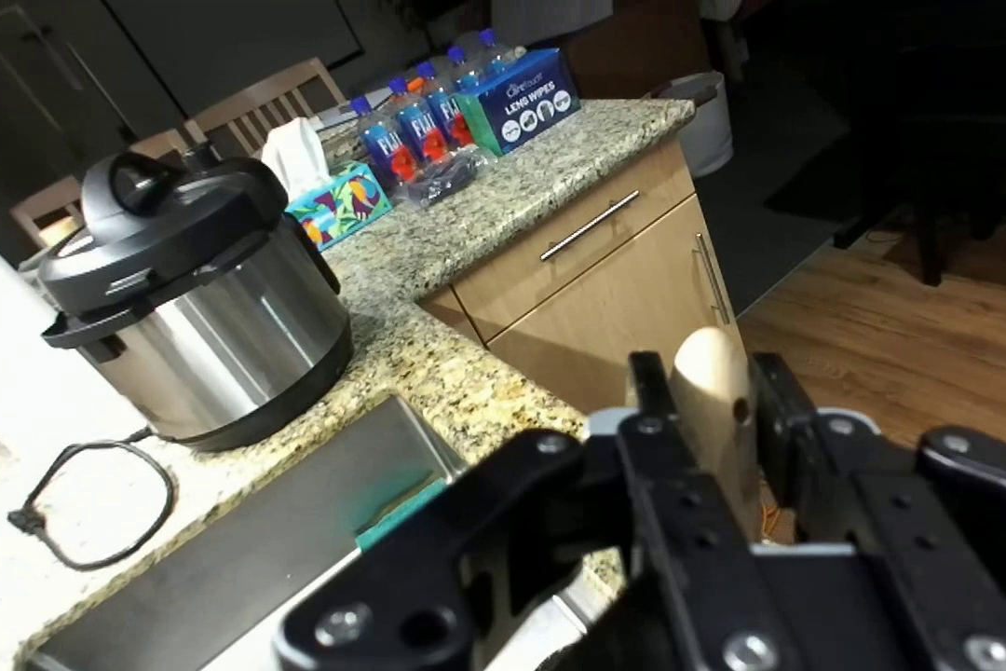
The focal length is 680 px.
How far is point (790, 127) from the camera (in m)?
2.81
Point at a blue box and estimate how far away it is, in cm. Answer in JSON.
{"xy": [527, 99], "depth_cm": 120.8}
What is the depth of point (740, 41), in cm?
332.6
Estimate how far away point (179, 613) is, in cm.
67.8
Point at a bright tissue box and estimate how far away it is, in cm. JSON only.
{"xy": [336, 208], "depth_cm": 116.4}
